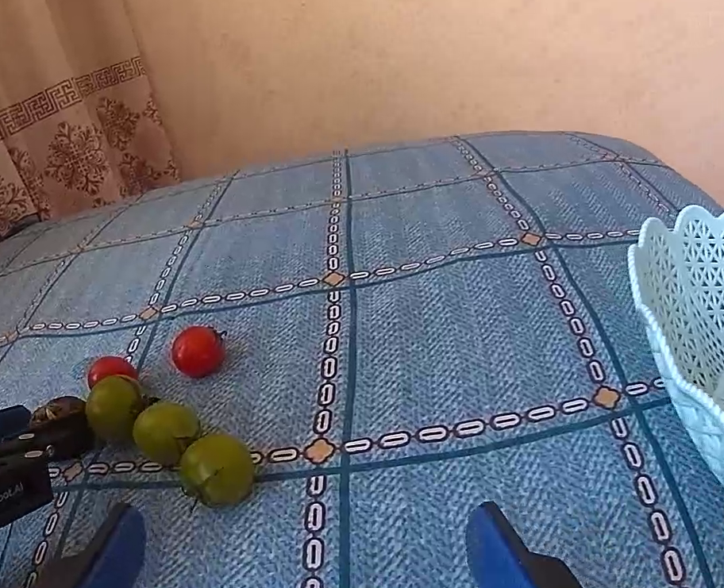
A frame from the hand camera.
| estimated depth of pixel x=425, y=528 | 15.7 centimeters |
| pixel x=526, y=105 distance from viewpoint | 104.3 centimeters |
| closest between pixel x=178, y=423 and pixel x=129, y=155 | pixel x=178, y=423 |
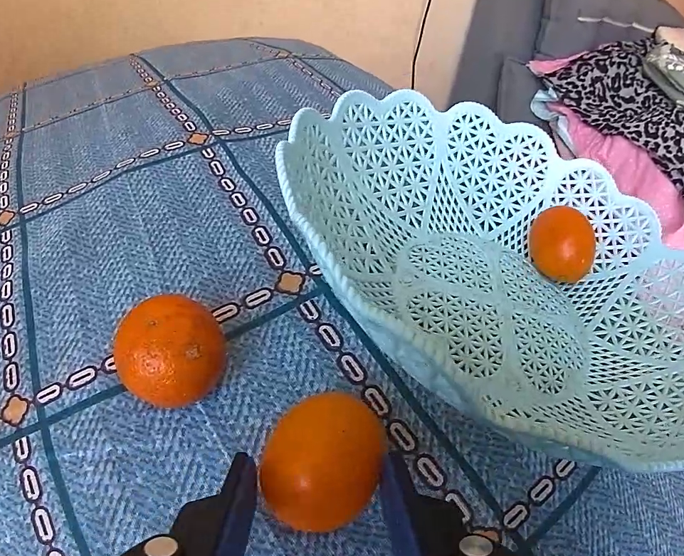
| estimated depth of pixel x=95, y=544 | 10.2 centimeters |
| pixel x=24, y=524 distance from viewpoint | 10.0 centimeters |
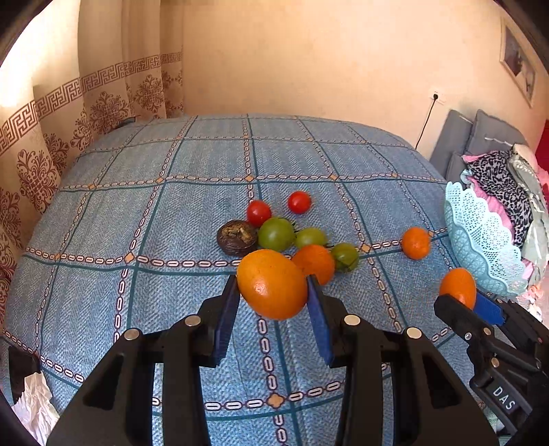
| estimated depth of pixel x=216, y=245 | 20.6 centimeters |
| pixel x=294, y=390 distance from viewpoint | 12.5 centimeters |
